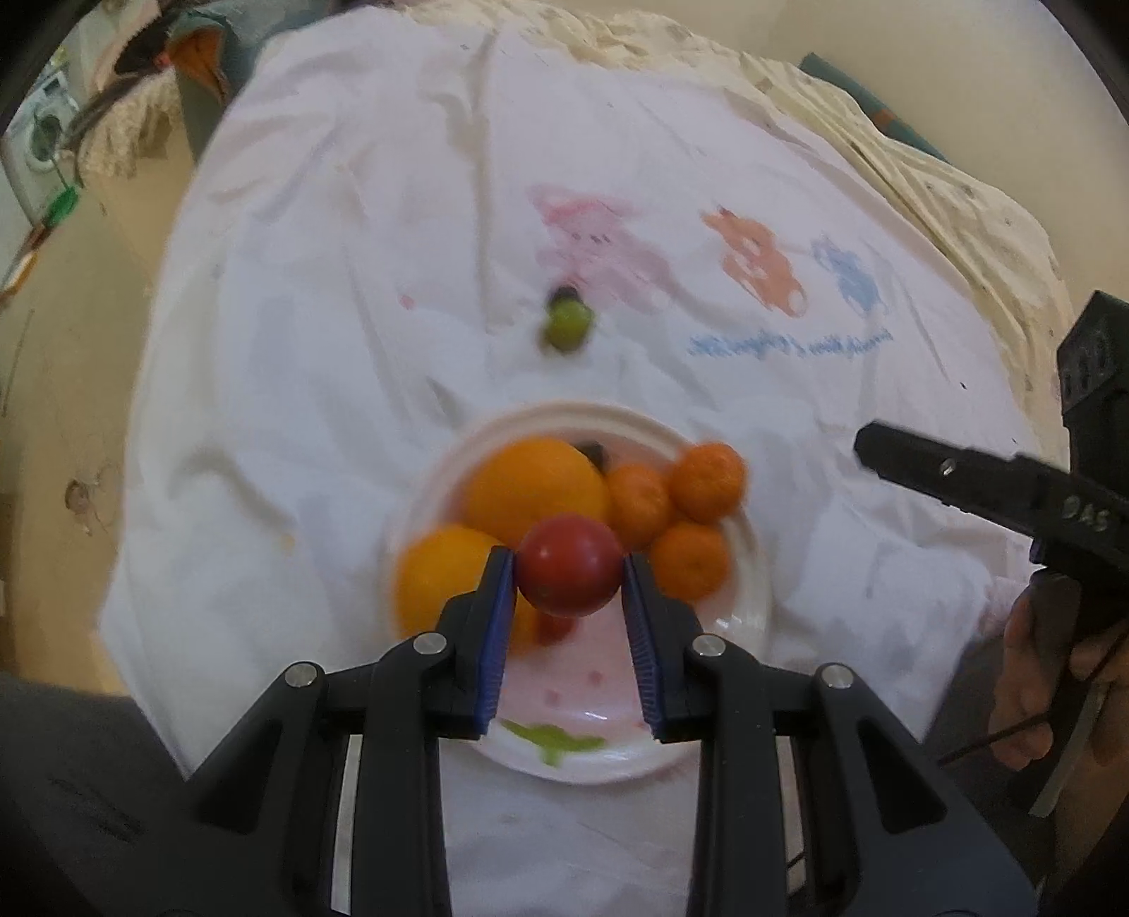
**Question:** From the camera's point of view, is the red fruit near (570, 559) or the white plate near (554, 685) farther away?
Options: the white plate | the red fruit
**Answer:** the white plate

